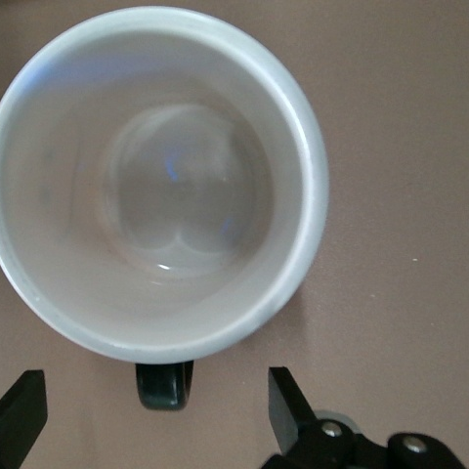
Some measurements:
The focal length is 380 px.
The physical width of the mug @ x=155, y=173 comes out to nine centimetres.
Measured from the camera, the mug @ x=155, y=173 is nineteen centimetres away.
